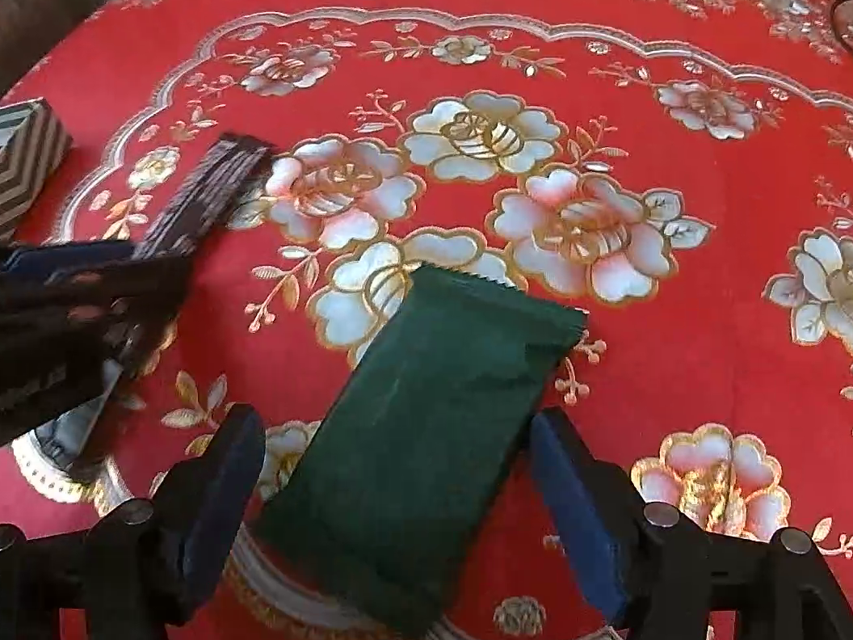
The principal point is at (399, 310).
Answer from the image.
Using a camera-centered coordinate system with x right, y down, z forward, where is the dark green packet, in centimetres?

(0.0, 4.5, 11.4)

